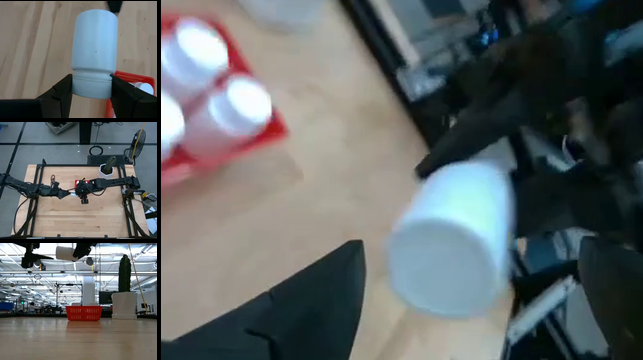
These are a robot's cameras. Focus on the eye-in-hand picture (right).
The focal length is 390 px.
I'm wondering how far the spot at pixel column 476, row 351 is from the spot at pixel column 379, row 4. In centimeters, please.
61.9

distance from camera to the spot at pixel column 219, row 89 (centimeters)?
30.0

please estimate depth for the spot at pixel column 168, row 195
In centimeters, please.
30.3

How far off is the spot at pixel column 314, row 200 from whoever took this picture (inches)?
16.3

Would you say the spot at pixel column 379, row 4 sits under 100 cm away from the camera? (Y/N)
Y

